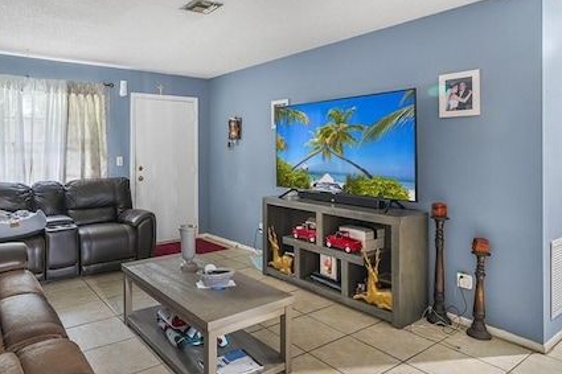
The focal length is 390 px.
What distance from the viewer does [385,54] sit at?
3.51 meters

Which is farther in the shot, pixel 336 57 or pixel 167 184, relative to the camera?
pixel 167 184

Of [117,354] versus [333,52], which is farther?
[333,52]

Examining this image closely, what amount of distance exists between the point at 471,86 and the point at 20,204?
424 cm

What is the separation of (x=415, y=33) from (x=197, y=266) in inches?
99.5

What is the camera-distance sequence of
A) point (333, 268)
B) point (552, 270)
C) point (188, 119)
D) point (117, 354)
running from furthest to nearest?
point (188, 119) > point (333, 268) > point (552, 270) > point (117, 354)

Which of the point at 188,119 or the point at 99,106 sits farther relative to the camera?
the point at 188,119

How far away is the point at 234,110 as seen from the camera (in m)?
5.21

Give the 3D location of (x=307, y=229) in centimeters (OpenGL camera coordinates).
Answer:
(22, -38, -382)

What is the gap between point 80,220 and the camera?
4.16 m

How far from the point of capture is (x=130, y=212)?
4.31 metres

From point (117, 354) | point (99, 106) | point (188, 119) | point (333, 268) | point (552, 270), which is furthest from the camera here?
point (188, 119)

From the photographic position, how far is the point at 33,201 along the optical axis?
393cm

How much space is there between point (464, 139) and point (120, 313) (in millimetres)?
2931

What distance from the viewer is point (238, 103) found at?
514 cm

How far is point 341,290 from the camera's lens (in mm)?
3481

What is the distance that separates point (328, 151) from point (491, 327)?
5.77ft

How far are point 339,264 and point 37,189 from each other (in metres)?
3.22

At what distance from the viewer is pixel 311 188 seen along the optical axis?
3.92 m

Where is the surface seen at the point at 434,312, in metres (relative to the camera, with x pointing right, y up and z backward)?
(1.11, -0.91, -3.23)

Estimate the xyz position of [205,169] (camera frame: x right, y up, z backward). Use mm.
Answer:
(-1138, 263, -5749)

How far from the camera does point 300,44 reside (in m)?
3.95

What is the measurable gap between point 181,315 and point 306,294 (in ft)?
5.63
